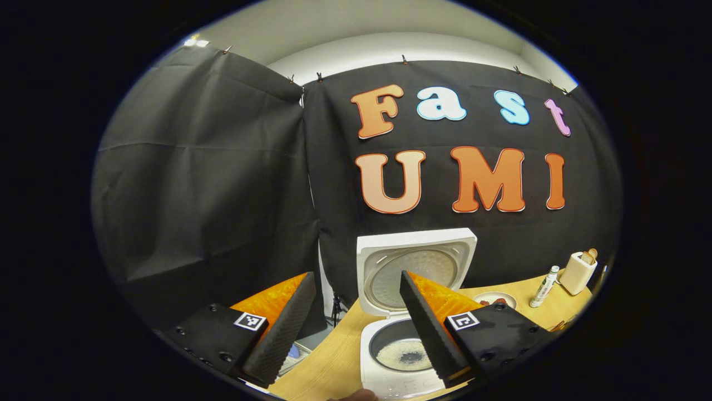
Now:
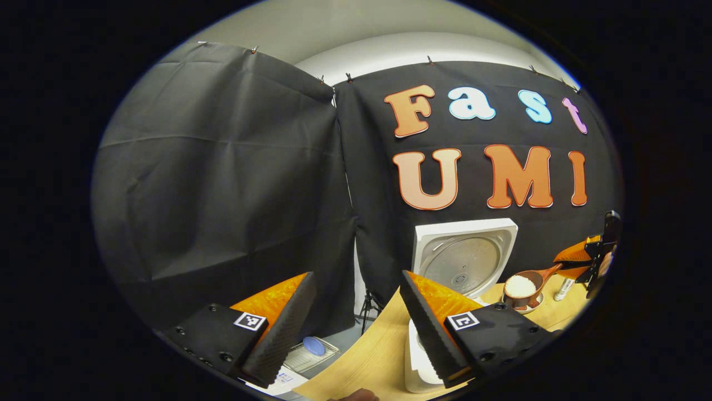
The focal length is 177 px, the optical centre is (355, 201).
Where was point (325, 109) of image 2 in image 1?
[291, 110]
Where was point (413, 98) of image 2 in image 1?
[380, 98]
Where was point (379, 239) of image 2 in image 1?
[342, 243]
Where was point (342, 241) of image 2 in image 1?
[304, 245]
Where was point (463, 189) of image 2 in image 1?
[428, 192]
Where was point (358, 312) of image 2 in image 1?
[329, 314]
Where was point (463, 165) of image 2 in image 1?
[427, 167]
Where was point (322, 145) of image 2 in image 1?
[284, 147]
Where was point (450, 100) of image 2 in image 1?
[419, 100]
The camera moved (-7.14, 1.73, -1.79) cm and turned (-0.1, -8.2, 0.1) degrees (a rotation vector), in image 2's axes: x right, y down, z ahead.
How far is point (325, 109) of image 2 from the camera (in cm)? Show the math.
Match in image 1: (291, 110)
Lens distortion: too large to triangulate
Estimated depth ≈ 94.5 cm
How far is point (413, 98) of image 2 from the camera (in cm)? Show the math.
Match in image 1: (380, 98)
Lens distortion: too large to triangulate
Estimated depth ≈ 78.7 cm
